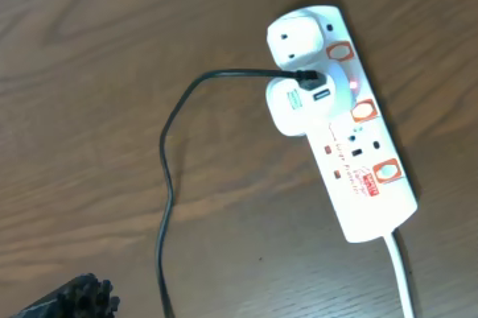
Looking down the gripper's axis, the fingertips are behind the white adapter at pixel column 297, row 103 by 24.9 centimeters.
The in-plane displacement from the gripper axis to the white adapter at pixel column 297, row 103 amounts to 0.6 centimeters left and 4.4 centimeters down.
